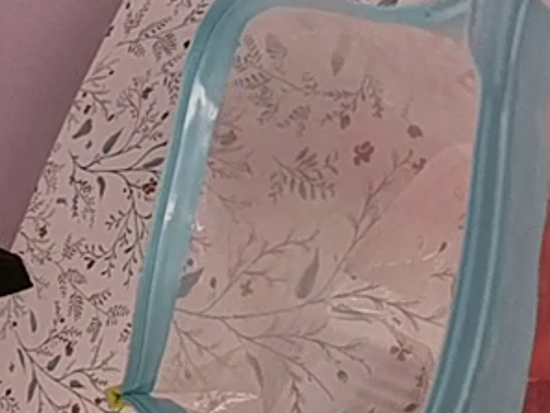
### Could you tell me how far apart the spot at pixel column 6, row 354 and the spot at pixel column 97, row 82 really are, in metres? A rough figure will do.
Close to 0.30m.

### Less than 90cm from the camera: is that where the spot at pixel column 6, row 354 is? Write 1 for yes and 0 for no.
1

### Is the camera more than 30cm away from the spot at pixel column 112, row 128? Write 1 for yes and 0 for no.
1

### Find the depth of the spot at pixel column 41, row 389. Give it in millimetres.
The spot at pixel column 41, row 389 sits about 550mm away.

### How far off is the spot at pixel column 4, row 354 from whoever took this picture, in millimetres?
About 604mm from the camera.

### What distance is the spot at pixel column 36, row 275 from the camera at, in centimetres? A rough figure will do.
The depth is 61cm.

